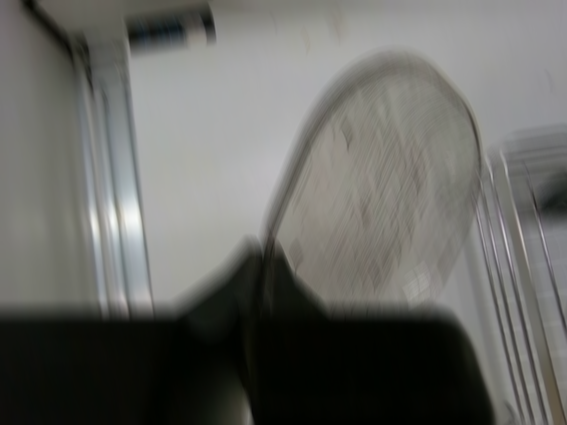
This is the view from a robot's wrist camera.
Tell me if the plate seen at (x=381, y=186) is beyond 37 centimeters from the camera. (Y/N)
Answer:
N
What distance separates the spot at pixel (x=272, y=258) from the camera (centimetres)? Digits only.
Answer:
12.3
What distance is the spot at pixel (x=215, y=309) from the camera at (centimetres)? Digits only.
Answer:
8.0
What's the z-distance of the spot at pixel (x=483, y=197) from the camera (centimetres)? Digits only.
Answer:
39.4
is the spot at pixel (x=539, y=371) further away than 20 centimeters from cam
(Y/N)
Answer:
Y
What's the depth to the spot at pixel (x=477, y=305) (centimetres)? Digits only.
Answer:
38.4
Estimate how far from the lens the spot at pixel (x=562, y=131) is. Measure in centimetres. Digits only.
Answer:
40.4
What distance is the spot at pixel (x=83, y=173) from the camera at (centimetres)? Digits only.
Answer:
45.0
